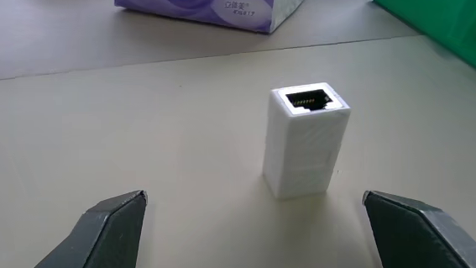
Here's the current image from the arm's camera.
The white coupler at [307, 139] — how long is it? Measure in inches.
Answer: 1.5 inches
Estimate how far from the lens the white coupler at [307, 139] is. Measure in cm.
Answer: 10.2 centimeters
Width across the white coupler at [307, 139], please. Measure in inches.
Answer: 1.0 inches
